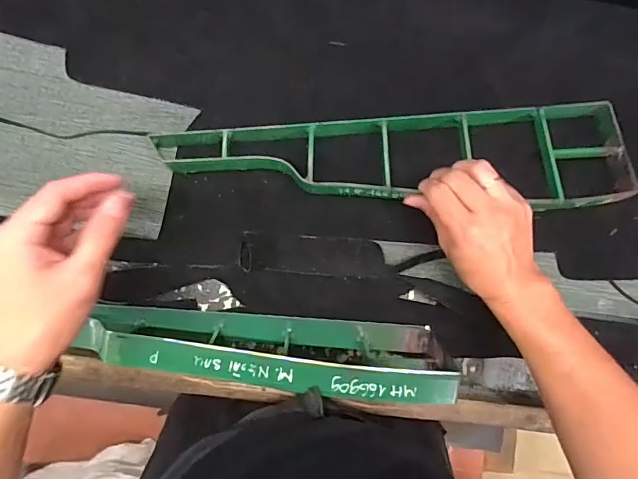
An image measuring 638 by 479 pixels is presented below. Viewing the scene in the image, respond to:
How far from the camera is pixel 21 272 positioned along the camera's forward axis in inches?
12.32

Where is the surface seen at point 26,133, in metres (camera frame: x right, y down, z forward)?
(-0.292, -0.107, 0.466)

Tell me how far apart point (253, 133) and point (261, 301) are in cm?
17.6

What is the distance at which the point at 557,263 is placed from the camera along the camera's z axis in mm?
492

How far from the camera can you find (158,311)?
0.506 meters

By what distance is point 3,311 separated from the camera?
0.314m

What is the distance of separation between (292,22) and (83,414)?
1.442m

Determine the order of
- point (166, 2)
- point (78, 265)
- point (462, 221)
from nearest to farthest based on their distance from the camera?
1. point (78, 265)
2. point (462, 221)
3. point (166, 2)

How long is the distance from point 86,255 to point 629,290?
0.537 m

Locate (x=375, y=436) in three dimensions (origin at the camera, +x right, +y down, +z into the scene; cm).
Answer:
(5.1, 17.7, 41.5)

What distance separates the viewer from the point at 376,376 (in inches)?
16.16

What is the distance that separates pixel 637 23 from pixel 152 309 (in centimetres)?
61.6

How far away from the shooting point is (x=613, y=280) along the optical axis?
49.3cm

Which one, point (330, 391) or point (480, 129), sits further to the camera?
point (480, 129)

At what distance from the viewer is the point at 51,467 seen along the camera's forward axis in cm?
142.5

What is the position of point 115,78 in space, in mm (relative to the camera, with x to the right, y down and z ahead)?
(-206, -164, 463)

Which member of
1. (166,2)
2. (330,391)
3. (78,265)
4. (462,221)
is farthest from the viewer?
(166,2)

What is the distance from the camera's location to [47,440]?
1435mm

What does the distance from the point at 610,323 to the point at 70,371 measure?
59.4 centimetres

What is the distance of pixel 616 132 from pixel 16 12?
61.6cm

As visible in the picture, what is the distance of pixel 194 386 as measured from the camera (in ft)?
1.602

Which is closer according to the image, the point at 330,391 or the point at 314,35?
the point at 330,391

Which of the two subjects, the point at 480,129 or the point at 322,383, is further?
the point at 480,129
